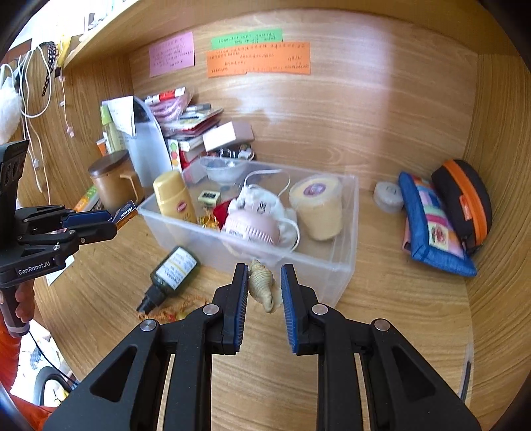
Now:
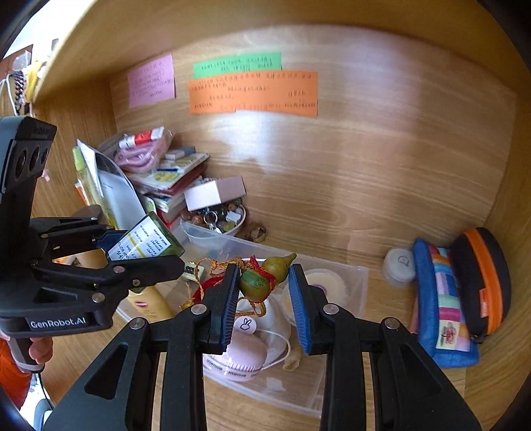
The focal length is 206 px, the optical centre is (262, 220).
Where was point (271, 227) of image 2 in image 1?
hidden
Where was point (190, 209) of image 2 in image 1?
[207, 149]
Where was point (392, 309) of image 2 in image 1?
[384, 226]
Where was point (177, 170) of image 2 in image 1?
[197, 117]
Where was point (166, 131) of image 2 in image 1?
[187, 90]
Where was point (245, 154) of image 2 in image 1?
[253, 106]
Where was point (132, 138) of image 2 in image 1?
[156, 96]
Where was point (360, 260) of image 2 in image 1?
hidden
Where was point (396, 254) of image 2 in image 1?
[384, 185]
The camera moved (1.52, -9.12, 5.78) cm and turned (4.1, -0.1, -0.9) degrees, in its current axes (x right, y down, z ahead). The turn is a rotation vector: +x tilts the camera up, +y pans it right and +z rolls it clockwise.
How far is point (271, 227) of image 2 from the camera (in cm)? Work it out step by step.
Same point in image 1: hidden, so can't triangulate
Estimated depth ≈ 36.9 cm
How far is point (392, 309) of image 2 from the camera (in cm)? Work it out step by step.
Same point in image 1: (384, 226)
Lens distortion: too large to triangulate
Estimated depth ≈ 23.1 cm
